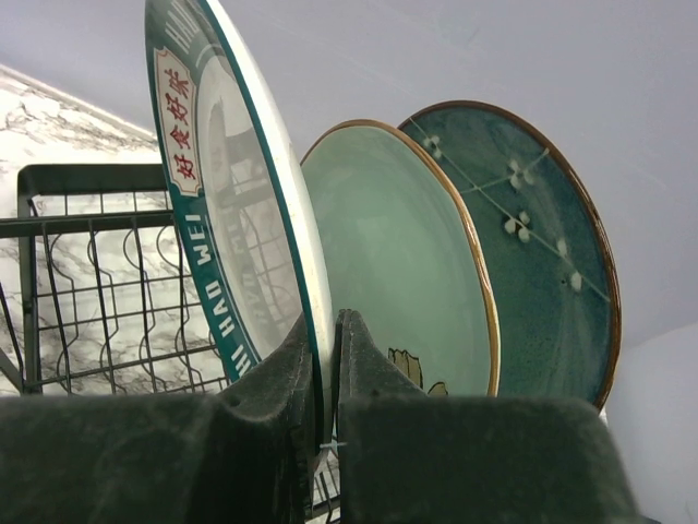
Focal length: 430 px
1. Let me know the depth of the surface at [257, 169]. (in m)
Depth: 0.190 metres.
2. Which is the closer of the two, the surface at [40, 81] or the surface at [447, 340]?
The surface at [447, 340], by the look of it.
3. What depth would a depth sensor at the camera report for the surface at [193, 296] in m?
Looks like 0.504 metres.
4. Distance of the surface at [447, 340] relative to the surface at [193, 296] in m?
~0.395 metres
